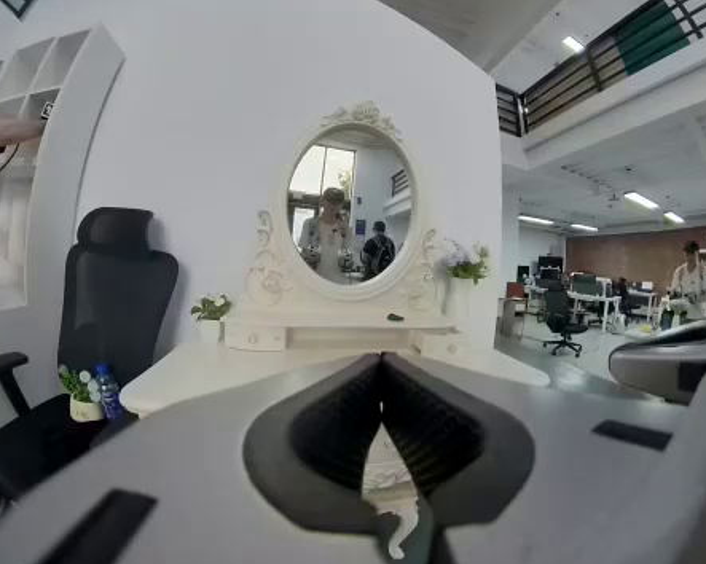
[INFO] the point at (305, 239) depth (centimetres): 80.3
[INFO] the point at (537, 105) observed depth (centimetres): 199.4
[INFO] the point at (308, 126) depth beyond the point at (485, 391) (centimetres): 63.5
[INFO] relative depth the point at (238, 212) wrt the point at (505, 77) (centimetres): -187.2
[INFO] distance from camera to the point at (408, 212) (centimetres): 86.1
